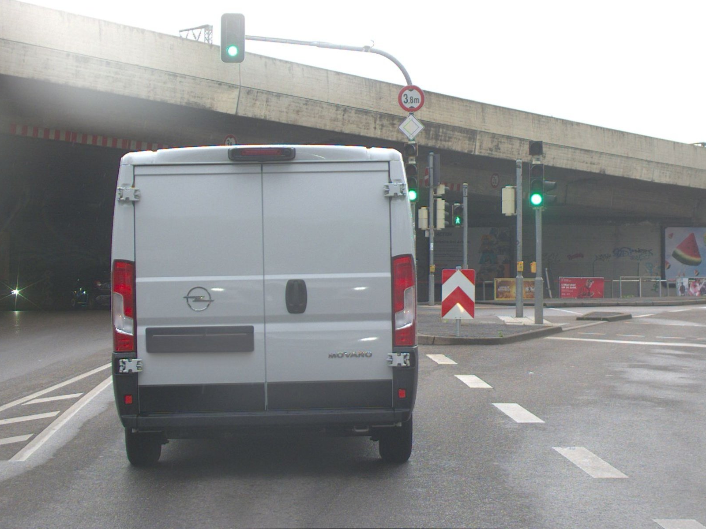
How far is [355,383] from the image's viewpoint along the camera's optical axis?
381 inches

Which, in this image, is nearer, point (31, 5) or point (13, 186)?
point (31, 5)

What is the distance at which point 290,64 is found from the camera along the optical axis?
41860mm

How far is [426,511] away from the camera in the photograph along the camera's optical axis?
928 centimetres

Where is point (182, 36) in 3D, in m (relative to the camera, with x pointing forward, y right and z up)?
(38.69, -4.38, 5.79)

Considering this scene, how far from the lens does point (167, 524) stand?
352 inches

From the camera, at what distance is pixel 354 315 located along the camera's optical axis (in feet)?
31.7

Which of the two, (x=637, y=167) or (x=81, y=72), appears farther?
(x=637, y=167)

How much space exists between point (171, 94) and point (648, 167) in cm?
2536

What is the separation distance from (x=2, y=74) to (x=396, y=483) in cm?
2774

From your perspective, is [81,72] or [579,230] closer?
[81,72]

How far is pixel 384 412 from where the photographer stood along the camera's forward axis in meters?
9.66

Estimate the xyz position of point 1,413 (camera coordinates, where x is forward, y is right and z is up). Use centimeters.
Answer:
(1416, -328, -139)

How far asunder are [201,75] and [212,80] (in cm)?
42

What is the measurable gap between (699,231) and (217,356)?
60270mm

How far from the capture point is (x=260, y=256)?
964cm

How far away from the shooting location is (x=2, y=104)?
123 ft

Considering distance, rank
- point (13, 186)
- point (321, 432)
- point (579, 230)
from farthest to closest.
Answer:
point (579, 230), point (13, 186), point (321, 432)

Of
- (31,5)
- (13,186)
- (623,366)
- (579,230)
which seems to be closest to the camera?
(623,366)

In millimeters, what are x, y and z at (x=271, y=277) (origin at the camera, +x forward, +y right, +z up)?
(9665, -520, -87)

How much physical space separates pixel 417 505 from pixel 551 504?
2.68 feet

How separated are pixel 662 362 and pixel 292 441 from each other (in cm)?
1047

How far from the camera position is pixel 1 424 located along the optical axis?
13.3m
